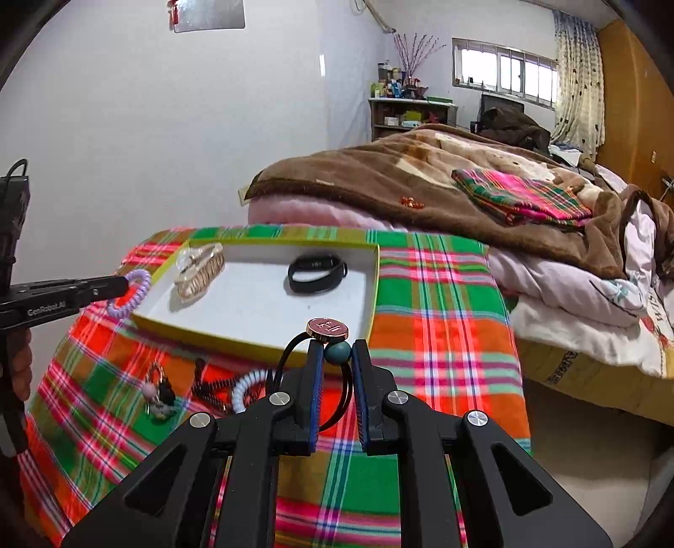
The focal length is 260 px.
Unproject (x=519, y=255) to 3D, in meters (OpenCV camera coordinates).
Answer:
(0.335, -0.050, 0.384)

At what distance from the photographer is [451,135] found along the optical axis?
1.296 meters

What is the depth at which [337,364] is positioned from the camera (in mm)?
114

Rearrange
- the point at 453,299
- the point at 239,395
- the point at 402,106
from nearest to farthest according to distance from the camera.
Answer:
the point at 239,395 → the point at 453,299 → the point at 402,106

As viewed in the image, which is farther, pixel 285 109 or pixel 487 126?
pixel 487 126

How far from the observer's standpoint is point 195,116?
32.11 inches

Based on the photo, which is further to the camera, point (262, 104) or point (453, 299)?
point (262, 104)

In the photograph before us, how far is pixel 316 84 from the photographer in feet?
4.316

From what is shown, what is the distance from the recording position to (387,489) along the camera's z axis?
5.16 inches

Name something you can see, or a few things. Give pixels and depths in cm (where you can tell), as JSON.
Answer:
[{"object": "pink round charm", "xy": [327, 328], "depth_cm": 12.3}, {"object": "purple coil", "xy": [131, 293]}, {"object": "box", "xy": [269, 343]}, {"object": "teal bead", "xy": [338, 351], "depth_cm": 11.3}, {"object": "keychain charm", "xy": [159, 396], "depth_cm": 17.4}]

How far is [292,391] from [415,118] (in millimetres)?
2444

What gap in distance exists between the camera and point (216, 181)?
1.050m

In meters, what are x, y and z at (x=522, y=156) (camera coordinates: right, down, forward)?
(1.110, -0.752, 1.104)

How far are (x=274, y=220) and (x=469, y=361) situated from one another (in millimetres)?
482

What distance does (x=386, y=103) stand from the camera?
1905mm

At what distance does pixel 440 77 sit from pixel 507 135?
0.883m

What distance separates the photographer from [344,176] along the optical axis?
53.5cm

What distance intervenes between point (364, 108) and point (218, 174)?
1.507 meters
